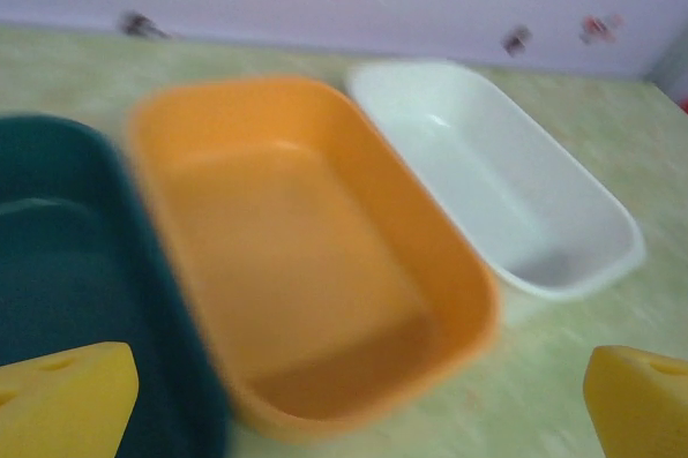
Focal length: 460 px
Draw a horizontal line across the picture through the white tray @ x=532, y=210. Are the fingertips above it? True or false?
False

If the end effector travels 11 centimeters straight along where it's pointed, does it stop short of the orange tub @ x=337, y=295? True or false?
True

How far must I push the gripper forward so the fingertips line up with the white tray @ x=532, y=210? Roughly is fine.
29 centimeters

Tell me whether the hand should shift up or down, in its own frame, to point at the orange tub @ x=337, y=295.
Down

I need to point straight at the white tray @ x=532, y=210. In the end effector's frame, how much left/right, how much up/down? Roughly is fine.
16 centimeters to the right / 14 centimeters down

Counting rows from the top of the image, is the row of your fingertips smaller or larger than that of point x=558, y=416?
Smaller

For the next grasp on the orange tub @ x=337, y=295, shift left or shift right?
Left

